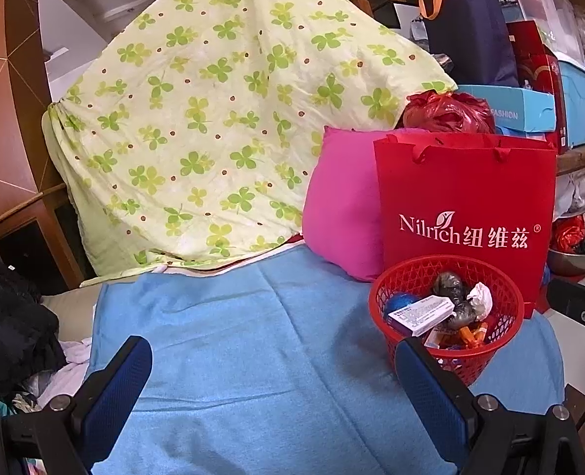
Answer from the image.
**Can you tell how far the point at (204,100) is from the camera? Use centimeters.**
Close to 104.0 centimetres.

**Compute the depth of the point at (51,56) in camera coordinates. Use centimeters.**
About 244.2 centimetres from the camera.

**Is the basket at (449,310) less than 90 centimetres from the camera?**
Yes

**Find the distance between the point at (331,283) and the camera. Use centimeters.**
72.3 centimetres from the camera.

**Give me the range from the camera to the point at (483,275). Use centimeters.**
Its depth is about 43.3 centimetres.

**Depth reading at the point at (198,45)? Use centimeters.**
Somewhere near 97.3 centimetres.

